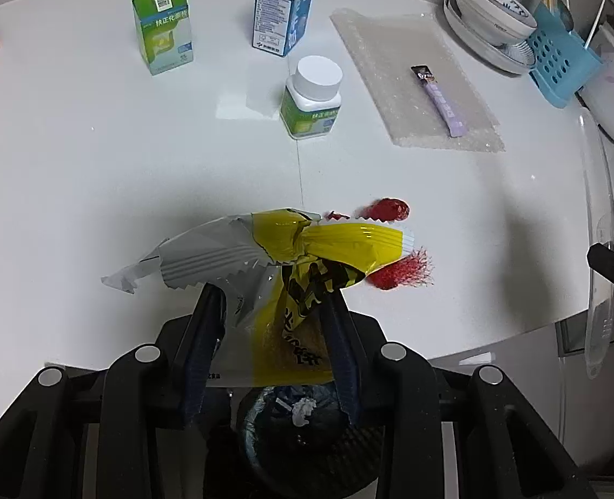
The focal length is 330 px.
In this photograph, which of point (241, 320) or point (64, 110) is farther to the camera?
point (64, 110)

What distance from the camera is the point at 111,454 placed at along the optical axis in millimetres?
44

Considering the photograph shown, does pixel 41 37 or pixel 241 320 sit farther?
pixel 41 37

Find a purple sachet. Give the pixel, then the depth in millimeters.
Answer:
(440, 100), 330 millimeters

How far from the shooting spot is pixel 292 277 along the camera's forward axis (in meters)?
0.109

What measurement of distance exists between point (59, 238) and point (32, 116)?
155 millimetres

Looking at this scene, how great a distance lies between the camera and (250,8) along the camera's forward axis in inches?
13.45

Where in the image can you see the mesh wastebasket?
(304,448)

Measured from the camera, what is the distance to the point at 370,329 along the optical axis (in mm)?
92

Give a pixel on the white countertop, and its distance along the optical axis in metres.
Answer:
(55,160), 0.228 metres

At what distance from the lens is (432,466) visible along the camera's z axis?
48 mm

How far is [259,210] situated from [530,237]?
295mm

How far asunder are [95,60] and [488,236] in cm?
46.2

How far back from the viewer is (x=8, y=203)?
0.205m

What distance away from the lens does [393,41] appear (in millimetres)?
366

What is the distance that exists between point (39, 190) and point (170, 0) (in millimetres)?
206

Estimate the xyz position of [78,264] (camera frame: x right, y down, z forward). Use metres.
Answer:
(-0.172, 0.016, 0.210)

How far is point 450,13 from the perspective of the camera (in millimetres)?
387

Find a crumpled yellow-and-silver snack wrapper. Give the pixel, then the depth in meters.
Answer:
(272,247), 0.098 meters

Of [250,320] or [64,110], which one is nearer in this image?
[250,320]

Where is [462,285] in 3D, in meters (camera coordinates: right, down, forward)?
(0.139, 0.034, 0.273)
